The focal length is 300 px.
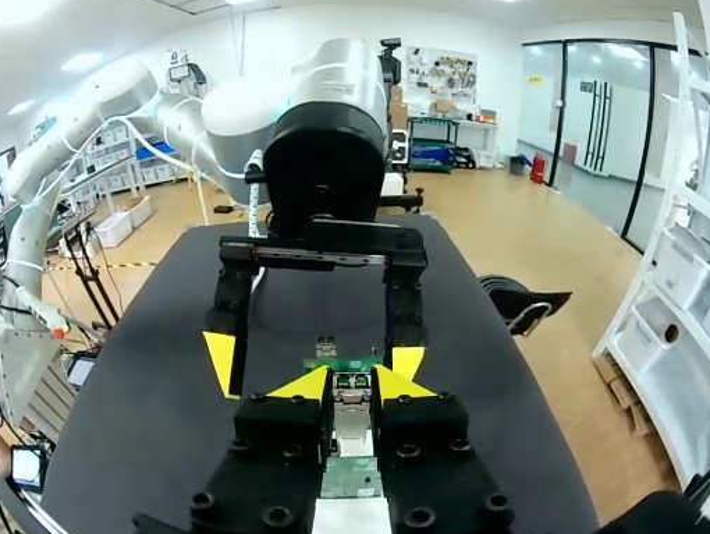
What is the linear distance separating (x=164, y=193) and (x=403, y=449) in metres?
4.65

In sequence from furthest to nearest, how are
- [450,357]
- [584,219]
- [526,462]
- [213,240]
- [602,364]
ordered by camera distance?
[584,219] → [602,364] → [213,240] → [450,357] → [526,462]

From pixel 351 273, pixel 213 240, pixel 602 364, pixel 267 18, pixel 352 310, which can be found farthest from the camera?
pixel 267 18

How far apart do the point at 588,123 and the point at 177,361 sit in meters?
4.41

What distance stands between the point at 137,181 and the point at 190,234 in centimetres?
432.4

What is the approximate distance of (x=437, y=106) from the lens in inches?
143.99

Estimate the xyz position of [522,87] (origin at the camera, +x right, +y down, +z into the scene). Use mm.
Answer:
(2642, -2864, 3477)

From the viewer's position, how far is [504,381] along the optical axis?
1.066 feet

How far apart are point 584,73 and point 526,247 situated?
9.232 feet

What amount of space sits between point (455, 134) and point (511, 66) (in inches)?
62.36

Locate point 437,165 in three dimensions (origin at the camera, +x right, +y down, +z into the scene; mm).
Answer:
(1086, -1344, 3625)

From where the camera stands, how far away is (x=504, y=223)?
2467mm

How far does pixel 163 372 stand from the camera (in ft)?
1.12

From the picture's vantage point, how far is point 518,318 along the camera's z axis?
816 mm

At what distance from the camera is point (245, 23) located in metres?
2.85

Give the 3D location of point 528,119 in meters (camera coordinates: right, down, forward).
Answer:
(2.729, -2.346, 3.651)

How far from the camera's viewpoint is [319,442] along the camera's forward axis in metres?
0.07

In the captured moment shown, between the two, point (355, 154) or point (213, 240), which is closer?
point (355, 154)

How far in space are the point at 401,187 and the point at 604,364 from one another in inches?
85.05

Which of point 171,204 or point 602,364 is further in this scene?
point 171,204

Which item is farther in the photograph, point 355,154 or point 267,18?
point 267,18

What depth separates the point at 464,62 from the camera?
331.0 cm

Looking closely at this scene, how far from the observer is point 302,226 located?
18.7 centimetres
